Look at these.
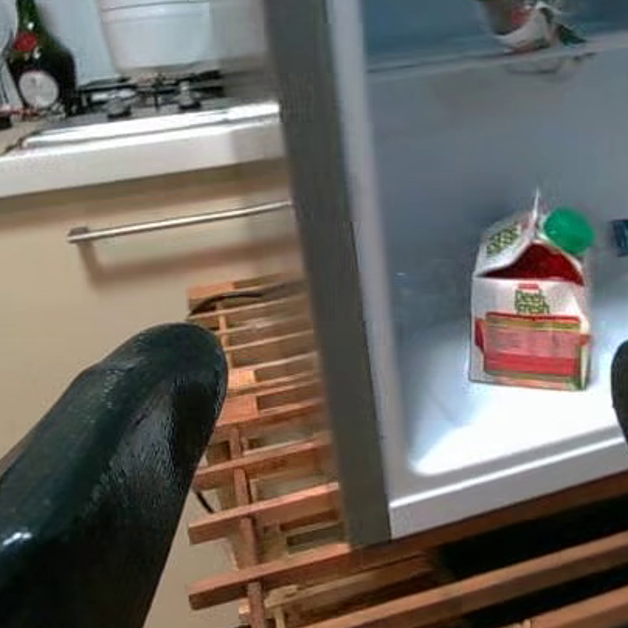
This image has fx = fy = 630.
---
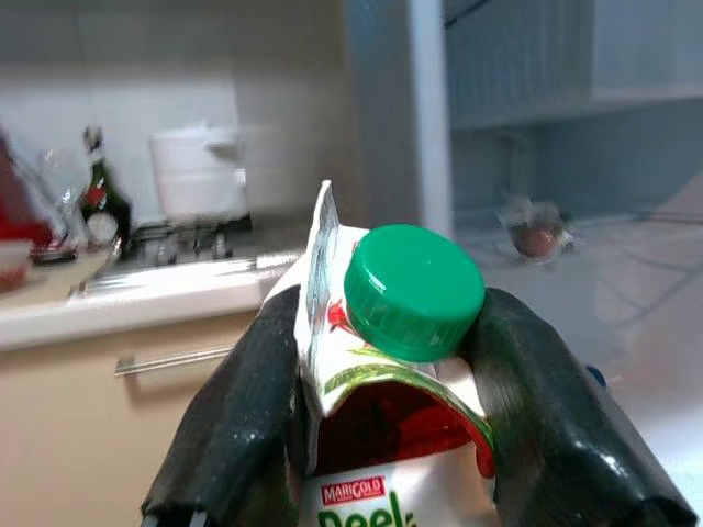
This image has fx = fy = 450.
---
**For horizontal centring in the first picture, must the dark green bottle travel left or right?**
Right.

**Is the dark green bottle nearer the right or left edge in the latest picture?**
Left.

